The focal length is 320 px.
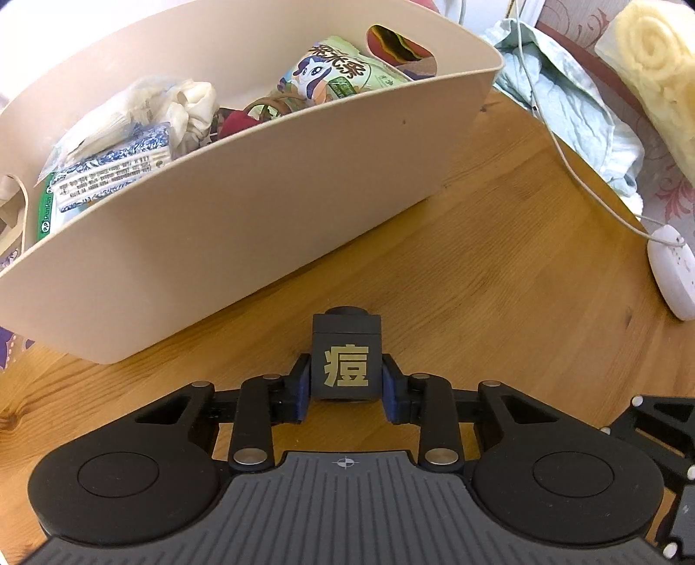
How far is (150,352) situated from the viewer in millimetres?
173

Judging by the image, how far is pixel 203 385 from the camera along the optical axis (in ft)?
0.31

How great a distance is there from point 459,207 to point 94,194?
24.3cm

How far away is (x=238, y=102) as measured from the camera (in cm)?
24.3

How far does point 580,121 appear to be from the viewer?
38.9cm

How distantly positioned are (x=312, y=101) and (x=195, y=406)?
18.6cm

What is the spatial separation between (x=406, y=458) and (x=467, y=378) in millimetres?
135

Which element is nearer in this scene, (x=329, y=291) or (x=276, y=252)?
(x=276, y=252)

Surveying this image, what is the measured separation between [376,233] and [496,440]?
0.550 feet

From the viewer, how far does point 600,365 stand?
0.20 metres

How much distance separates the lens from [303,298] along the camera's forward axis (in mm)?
194

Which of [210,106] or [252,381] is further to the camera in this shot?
[210,106]

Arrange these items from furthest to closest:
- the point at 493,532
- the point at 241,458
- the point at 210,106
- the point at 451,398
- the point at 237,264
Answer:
the point at 210,106, the point at 237,264, the point at 451,398, the point at 241,458, the point at 493,532

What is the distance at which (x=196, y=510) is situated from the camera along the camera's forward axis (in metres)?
0.04

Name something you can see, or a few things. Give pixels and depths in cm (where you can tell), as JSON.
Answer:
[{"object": "rolled yellow towel", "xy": [652, 65]}, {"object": "wooden table", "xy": [478, 270], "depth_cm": 21.7}, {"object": "white power strip", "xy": [673, 270]}, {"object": "beige bin", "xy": [243, 209], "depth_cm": 10.8}, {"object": "small black bottle", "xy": [346, 357], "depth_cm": 13.4}]

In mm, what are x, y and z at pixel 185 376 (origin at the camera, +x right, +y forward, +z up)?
(-98, 169, -50)

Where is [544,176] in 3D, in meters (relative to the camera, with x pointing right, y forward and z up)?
(0.199, 0.275, 0.118)

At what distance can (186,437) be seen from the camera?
0.209 ft
